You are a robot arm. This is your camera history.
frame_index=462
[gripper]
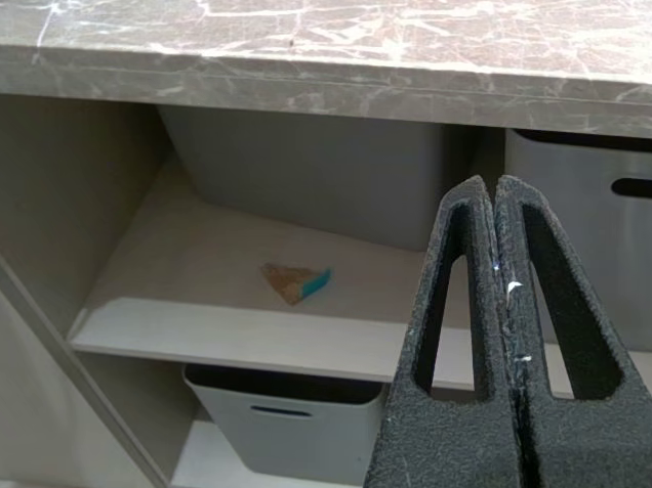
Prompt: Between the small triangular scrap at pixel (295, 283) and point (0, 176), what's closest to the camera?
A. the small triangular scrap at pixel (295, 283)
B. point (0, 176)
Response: B

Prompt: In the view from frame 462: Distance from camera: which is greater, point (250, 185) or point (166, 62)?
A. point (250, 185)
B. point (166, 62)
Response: A

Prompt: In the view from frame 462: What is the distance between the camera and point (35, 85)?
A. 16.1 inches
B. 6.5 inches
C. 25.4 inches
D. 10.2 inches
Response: A

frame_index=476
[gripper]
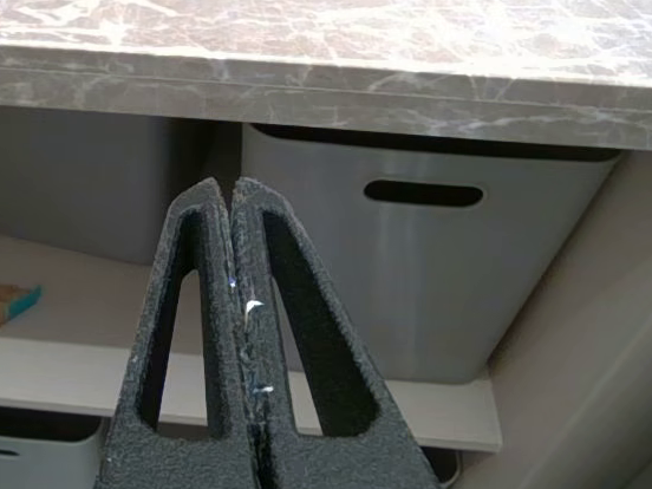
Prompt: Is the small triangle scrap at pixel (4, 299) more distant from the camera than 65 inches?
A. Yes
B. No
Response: B

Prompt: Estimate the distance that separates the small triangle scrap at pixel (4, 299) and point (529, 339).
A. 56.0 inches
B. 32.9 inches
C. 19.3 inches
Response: C

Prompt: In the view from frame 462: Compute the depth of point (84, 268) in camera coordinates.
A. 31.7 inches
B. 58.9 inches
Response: A

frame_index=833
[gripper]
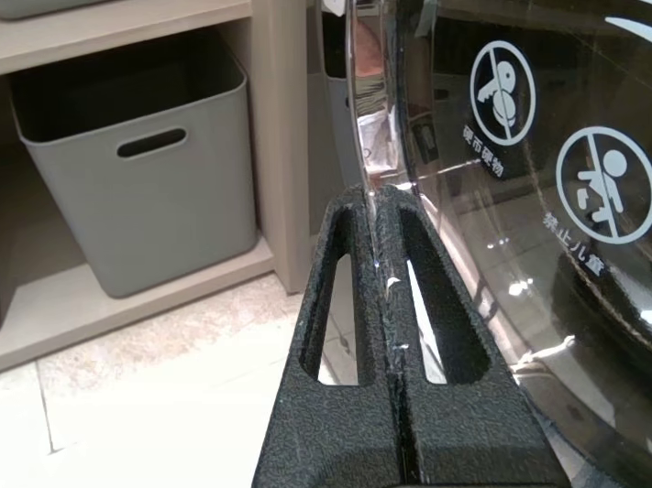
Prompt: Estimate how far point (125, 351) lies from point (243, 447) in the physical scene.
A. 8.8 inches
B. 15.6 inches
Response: A

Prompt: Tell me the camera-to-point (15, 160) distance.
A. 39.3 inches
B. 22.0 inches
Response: A

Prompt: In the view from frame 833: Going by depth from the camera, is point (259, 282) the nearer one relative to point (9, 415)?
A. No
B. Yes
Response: A

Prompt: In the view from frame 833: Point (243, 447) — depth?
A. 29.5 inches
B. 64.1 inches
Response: A

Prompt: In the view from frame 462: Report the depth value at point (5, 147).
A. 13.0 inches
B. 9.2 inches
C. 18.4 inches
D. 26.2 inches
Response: D

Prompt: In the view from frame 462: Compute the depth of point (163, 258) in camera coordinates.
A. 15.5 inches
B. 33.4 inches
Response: B

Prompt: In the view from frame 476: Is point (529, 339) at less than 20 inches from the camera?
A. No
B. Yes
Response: A

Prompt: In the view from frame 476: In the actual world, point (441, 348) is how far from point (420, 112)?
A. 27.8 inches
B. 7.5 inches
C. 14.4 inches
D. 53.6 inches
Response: C

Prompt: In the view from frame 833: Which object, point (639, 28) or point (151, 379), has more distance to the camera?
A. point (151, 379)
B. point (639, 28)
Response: A

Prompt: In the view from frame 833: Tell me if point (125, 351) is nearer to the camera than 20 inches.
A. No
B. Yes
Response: A

